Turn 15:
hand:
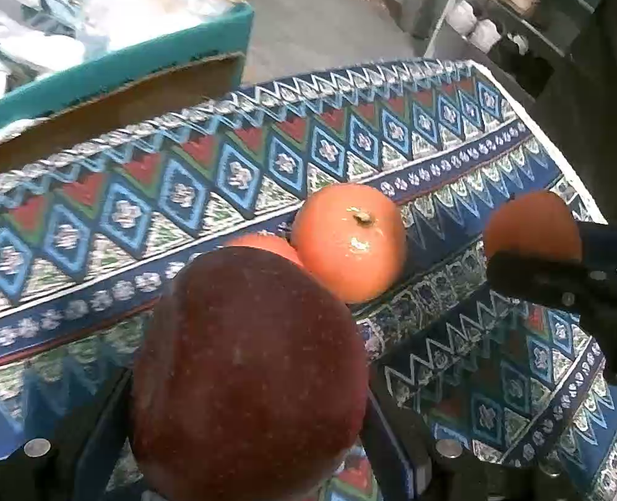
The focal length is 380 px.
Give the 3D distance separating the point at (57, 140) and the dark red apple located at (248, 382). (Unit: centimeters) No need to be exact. Around 37 centimeters, point to point.
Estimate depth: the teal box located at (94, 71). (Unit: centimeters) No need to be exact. 29 centimeters.
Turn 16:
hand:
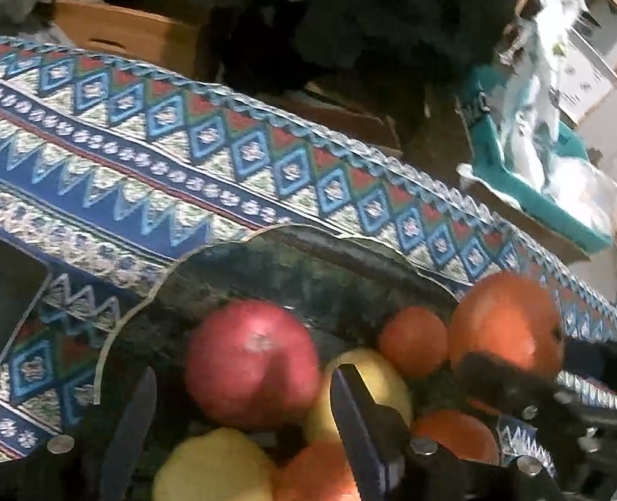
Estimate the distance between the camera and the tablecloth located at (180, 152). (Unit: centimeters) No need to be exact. Close to 26 centimeters.
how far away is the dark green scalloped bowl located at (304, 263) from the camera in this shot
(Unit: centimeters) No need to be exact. It's about 25 centimeters away.
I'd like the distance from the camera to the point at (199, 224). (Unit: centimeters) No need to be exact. Close to 25 centimeters.
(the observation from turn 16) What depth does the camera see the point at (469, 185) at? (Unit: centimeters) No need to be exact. Approximately 49 centimeters.
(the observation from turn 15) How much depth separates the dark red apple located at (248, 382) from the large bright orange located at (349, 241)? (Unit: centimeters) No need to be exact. My estimate is 11 centimeters.
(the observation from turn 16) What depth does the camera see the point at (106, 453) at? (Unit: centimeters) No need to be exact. The point at (106, 453) sits about 6 centimeters away.
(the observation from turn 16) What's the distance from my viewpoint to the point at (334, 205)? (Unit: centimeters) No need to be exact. 29 centimeters, roughly.
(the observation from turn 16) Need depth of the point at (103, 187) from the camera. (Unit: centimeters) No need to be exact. It's 23 centimeters away.
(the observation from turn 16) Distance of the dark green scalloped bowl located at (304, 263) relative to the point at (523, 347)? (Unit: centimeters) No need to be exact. It comes to 16 centimeters.
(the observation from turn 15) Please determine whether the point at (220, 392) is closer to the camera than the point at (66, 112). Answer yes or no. Yes.
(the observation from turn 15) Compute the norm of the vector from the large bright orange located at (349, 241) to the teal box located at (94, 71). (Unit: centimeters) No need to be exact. Best guess: 29 centimeters.
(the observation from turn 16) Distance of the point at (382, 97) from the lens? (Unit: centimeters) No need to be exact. About 75 centimeters.
